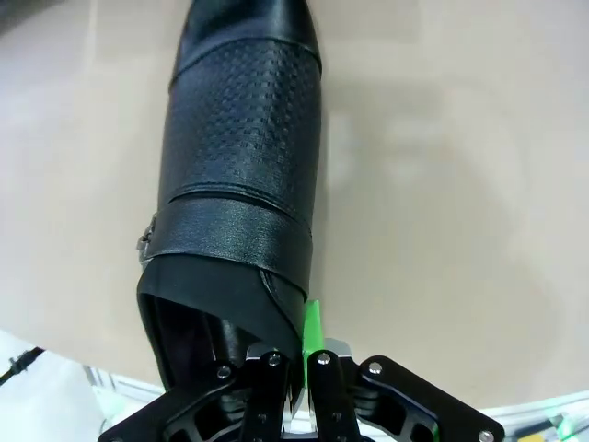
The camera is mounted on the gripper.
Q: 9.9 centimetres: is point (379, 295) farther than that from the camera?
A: Yes.
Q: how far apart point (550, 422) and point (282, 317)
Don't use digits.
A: Fifty-eight centimetres.
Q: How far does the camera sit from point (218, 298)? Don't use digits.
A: Ten centimetres.
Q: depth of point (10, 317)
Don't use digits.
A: Twenty-nine centimetres.
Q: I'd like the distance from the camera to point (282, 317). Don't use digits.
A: Eleven centimetres.
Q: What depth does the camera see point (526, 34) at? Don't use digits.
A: Fourteen centimetres.
